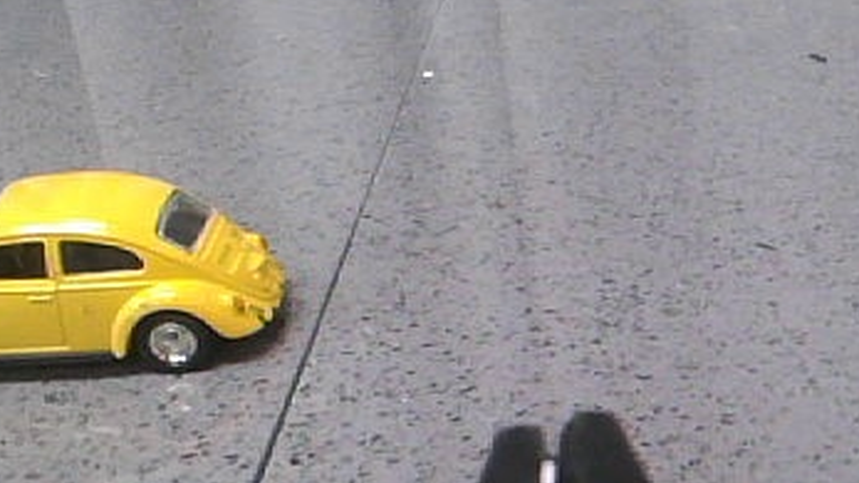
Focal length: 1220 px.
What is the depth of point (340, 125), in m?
0.45
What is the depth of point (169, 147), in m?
0.44
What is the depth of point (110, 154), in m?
0.43
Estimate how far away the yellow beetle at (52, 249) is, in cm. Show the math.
Actual size ≈ 4.8 cm
Opposite edges: (48, 173), (59, 356)
Size in the image = √((59 − 48)² + (356 − 173)²) = 183 px
Distance = focal length × actual size / size in the image = 1220 × 4.8 / 183 = 32.0 cm
